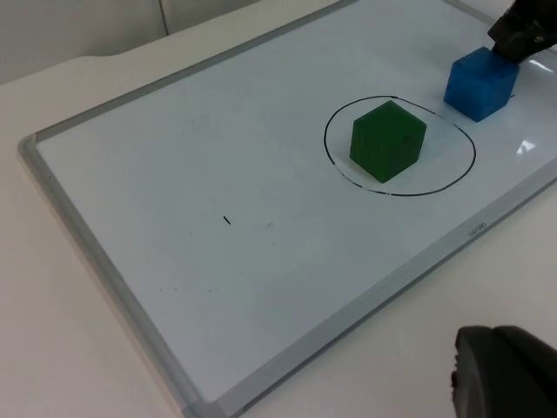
Operator: If this photo were turned upside down, which would then appear higher in it: the black drawn circle or the blue cube at column 480, row 83?
[A] the blue cube
[B] the black drawn circle
Robot: B
Operator: Which side of the green cube at column 389, row 140 would you tap to send it toward the middle of the picture, left or right?
[A] right
[B] left
Robot: A
Operator: If this photo were rotated a quarter turn counterclockwise, would the blue cube at column 480, row 83 end up below or above the black drawn circle?
[A] below
[B] above
Robot: B
Operator: Which way, right or left in the image, would the blue cube at column 480, row 83 be shoved if the black drawn circle were pushed straight into it?
[A] right
[B] left
Robot: A
